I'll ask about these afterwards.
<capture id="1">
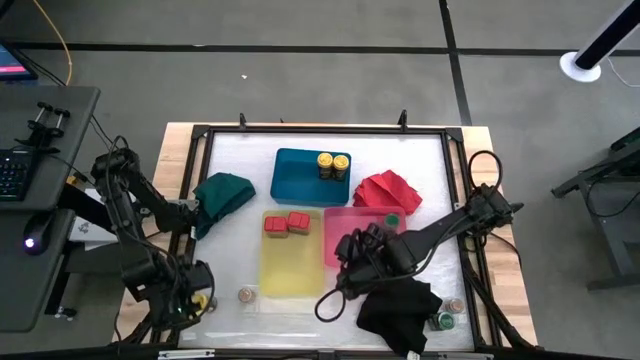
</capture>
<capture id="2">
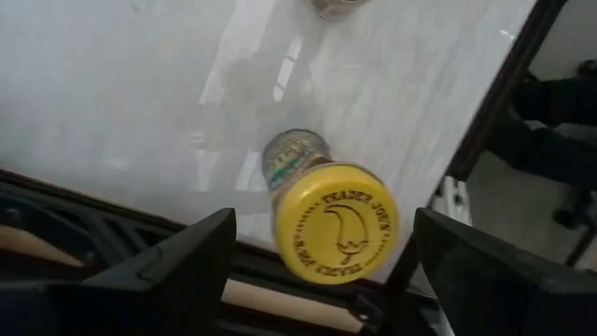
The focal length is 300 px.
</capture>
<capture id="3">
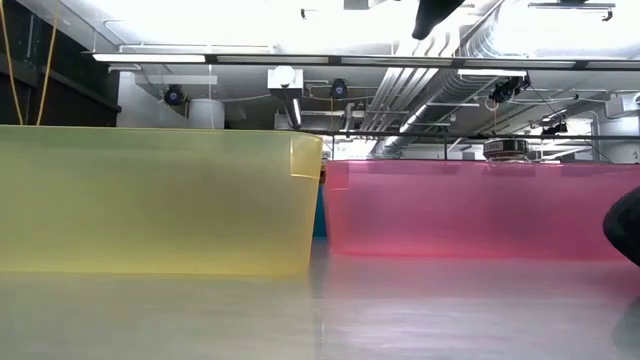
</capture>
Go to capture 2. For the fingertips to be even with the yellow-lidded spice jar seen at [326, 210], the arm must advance 0.007 metres.
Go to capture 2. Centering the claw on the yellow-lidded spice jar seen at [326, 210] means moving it 0.000 metres to the left and 0.002 metres up.
